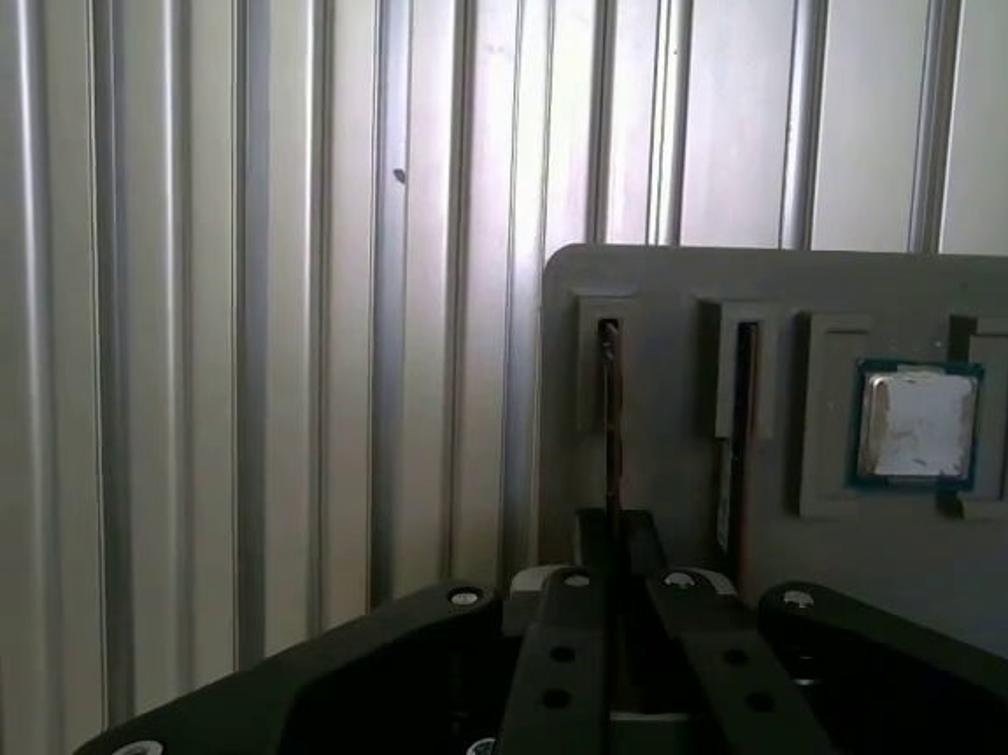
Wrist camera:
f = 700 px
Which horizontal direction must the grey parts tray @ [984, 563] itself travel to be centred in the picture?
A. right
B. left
B
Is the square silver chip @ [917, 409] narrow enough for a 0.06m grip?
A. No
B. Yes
B
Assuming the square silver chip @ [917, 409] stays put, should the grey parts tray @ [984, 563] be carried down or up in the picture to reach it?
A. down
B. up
B
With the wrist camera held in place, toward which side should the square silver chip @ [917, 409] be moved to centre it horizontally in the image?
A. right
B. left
B
